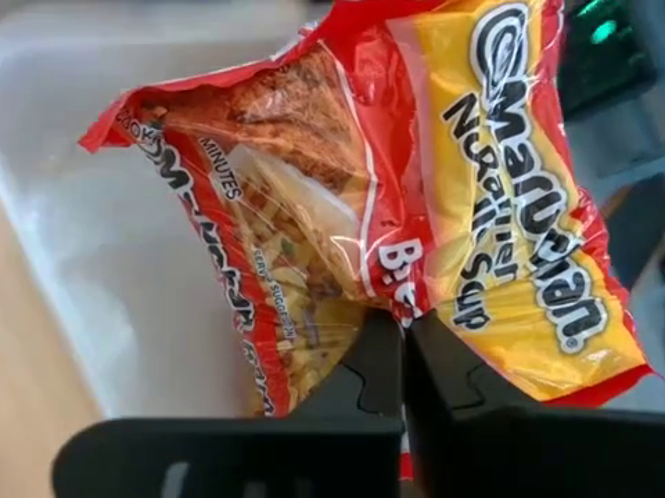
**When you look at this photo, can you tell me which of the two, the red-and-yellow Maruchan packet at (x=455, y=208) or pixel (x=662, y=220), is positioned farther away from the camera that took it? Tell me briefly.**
Pixel (x=662, y=220), by depth.

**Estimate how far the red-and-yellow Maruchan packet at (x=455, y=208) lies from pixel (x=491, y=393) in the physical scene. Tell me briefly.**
Close to 5.3 centimeters.

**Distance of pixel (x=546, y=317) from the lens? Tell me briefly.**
The camera is 11.9 centimeters from pixel (x=546, y=317).

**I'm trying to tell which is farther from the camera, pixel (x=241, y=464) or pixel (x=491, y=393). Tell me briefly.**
Pixel (x=491, y=393) is farther.

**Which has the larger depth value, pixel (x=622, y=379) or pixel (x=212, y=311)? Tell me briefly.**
Pixel (x=212, y=311) sits farther back.

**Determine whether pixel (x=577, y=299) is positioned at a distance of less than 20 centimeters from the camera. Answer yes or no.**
yes

